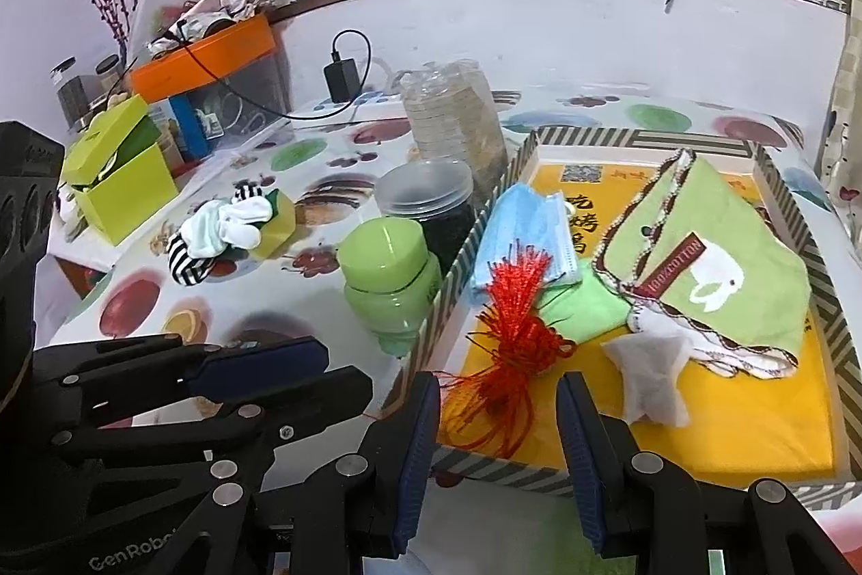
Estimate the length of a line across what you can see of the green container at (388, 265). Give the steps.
Actual size ≈ 5.9 cm
Edge pixels: (349, 305), (438, 262)
Apparent size = √((438 − 349)² + (305 − 262)²) = 99 px
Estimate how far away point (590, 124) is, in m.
0.483
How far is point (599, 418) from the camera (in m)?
0.096
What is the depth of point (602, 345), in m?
0.219
